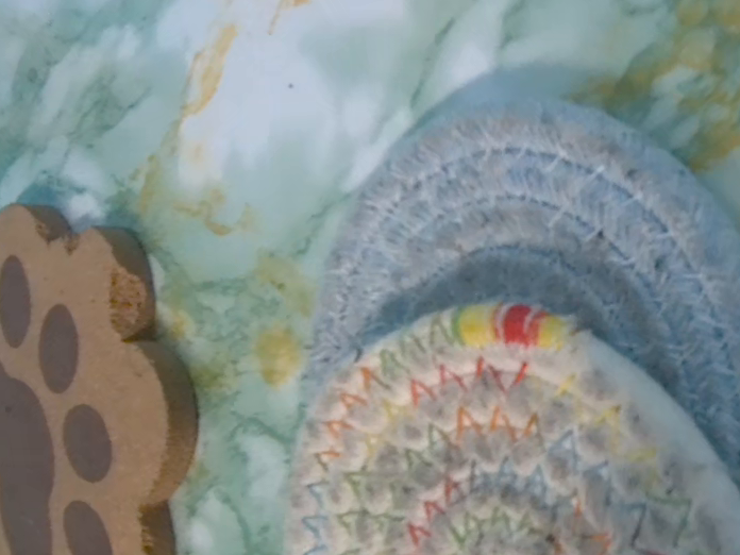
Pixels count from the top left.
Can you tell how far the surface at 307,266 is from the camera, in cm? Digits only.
18.2
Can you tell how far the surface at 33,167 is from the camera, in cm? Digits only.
27.3
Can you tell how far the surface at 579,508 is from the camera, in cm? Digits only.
11.1
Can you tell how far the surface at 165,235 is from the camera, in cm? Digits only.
22.3
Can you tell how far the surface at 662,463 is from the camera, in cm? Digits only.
9.6
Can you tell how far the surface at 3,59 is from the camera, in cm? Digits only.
28.4
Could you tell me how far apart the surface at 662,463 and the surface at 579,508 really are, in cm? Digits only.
2.0
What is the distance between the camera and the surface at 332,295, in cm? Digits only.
16.5
